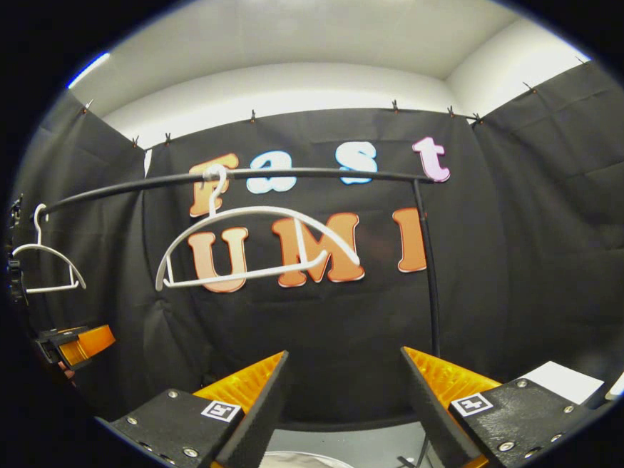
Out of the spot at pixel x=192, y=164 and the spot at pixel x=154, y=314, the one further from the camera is the spot at pixel x=192, y=164.
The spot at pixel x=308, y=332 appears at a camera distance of 0.96 meters.
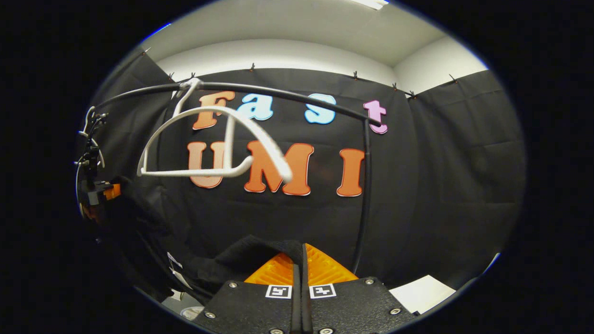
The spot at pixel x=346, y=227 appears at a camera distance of 0.85 meters.
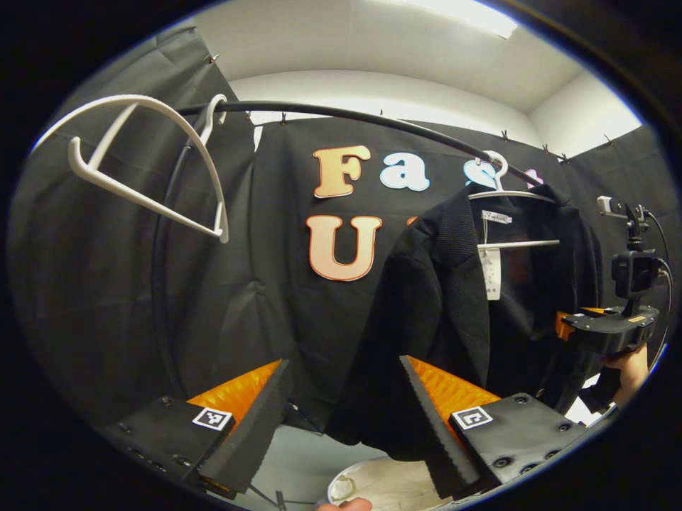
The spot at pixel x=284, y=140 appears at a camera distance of 1.02 meters.
